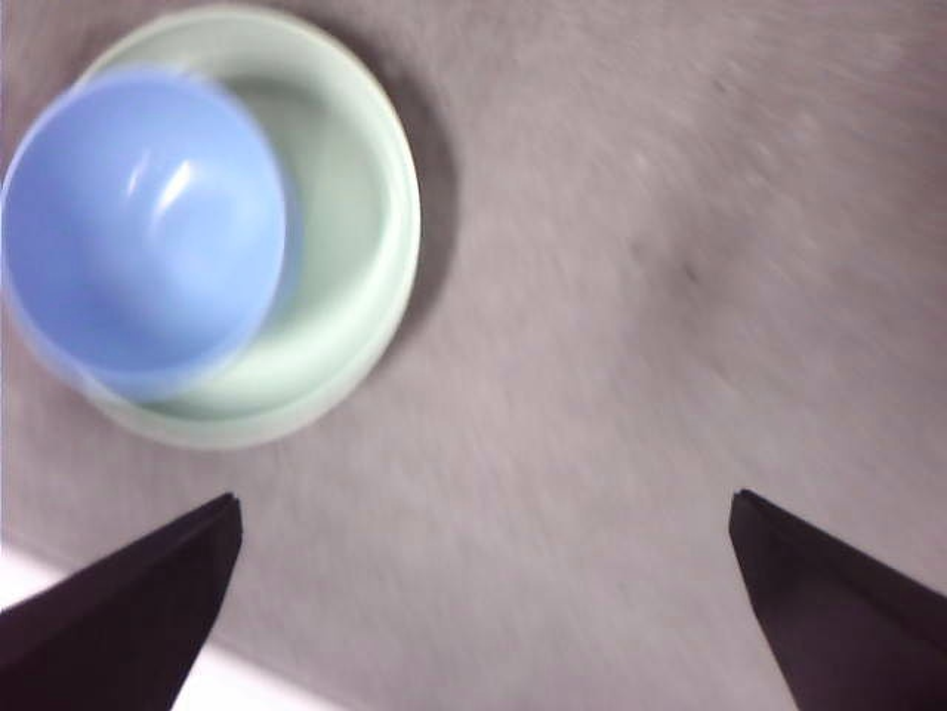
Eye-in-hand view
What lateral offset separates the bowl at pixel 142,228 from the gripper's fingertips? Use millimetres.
Left: 166 millimetres.
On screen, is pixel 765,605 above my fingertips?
No.
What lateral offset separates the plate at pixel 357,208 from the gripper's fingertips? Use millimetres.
Left: 61 millimetres.
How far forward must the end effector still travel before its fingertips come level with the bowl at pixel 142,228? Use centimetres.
22.0 centimetres.
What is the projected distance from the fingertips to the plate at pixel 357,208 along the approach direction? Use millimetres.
215 millimetres.
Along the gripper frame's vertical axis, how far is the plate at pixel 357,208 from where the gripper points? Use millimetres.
Up: 22 millimetres.
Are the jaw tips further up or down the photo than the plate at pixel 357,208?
Down.
